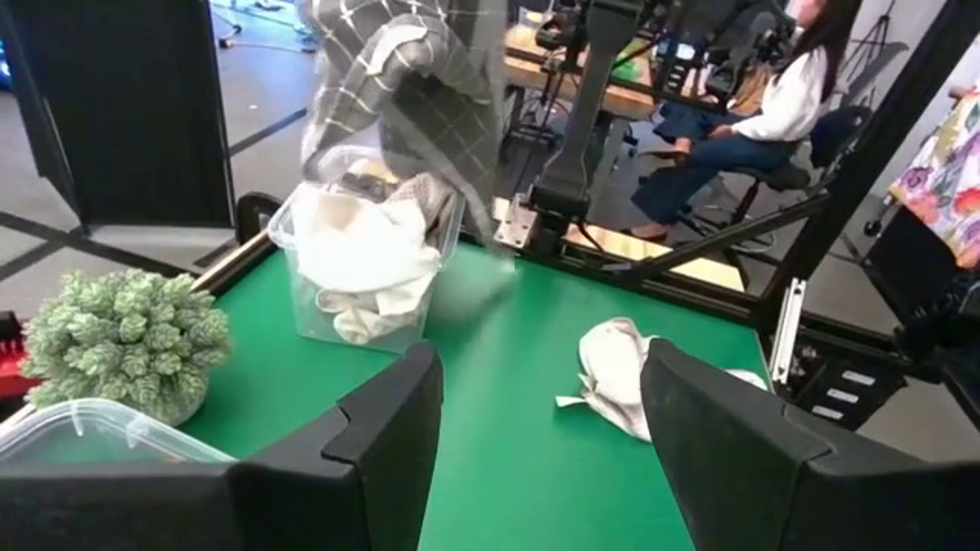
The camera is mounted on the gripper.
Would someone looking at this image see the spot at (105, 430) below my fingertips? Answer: yes
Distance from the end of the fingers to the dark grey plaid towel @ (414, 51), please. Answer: 43.1 cm
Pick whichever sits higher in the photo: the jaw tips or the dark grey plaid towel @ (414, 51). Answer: the dark grey plaid towel @ (414, 51)
